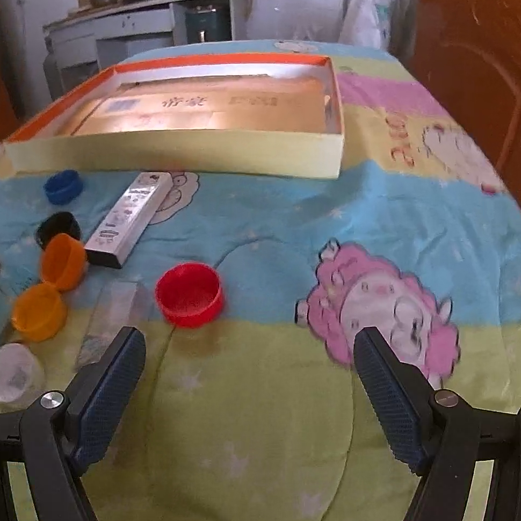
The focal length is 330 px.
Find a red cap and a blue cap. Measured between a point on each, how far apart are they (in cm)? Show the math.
Red cap: pixel (188, 292), depth ≈ 15.0 cm
Blue cap: pixel (59, 188), depth ≈ 22.1 cm
Gap in the image plane ≈ 13.4 cm
Depth gap = 22.1 - 15.0 = 7.1 cm
Straight-line distance = √(gap in the image plane² + depth gap²) = √(13.4² + 7.1²) = 15.2 cm
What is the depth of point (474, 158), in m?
0.246
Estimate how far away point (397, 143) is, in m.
0.258
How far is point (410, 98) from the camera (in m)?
0.346
